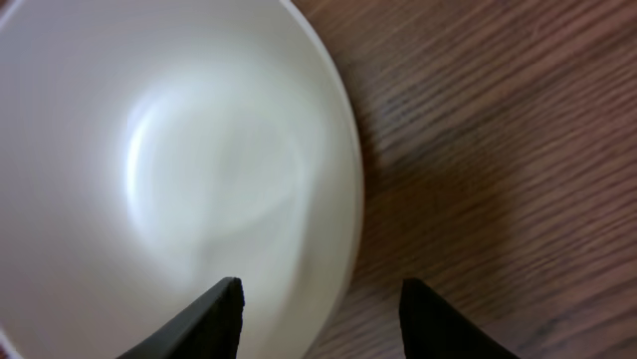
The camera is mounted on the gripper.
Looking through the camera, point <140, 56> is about 150 mm away.
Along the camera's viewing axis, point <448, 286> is 142 mm out.
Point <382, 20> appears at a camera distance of 145 mm.
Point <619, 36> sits 124 mm from the camera.
